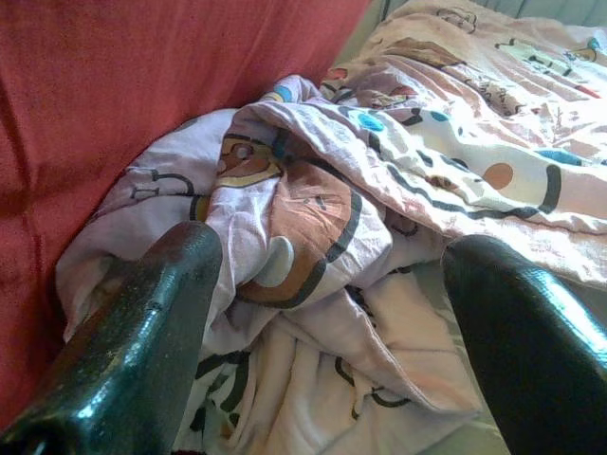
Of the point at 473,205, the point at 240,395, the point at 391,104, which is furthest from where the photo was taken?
the point at 391,104

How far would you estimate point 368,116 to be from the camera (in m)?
0.37

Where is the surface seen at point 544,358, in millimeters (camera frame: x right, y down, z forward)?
(41, 22, 64)

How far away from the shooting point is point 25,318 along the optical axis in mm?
240

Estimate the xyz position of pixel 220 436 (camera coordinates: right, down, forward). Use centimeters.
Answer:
(-6.4, 15.8, 28.5)

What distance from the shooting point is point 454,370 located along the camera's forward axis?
28.0cm

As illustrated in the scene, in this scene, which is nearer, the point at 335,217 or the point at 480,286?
the point at 480,286

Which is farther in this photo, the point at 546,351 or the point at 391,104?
the point at 391,104

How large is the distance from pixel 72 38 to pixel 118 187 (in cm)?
14.2

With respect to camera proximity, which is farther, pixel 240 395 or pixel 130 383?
pixel 240 395

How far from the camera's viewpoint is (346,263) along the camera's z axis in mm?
247

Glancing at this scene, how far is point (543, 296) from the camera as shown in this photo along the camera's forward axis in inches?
2.65

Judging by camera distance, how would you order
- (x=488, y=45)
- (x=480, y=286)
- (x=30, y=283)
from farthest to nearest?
(x=488, y=45)
(x=30, y=283)
(x=480, y=286)

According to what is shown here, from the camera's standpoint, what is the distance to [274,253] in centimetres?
21.9

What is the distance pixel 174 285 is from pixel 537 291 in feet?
0.22

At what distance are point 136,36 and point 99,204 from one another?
5.37 inches

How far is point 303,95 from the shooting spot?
0.55 metres

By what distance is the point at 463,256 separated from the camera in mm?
92

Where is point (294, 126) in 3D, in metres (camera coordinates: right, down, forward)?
(-0.009, -0.080, 0.303)

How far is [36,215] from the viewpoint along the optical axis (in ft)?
0.67

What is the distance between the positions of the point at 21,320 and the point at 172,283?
23.2 cm

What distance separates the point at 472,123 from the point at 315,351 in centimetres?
41.1

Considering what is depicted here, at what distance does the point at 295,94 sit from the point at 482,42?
2.272 feet
